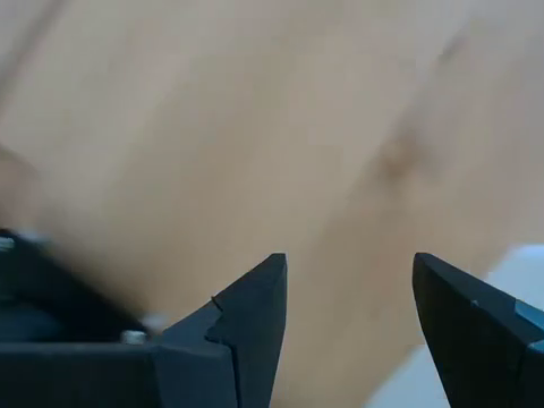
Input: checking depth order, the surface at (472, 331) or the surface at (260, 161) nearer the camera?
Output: surface at (472, 331)
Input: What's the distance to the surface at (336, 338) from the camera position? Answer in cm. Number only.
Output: 25.4
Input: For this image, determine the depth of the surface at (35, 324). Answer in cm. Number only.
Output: 24.5
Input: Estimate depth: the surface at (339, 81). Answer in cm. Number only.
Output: 24.8
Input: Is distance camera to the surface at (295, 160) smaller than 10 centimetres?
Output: no
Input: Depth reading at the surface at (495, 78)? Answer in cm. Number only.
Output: 23.6
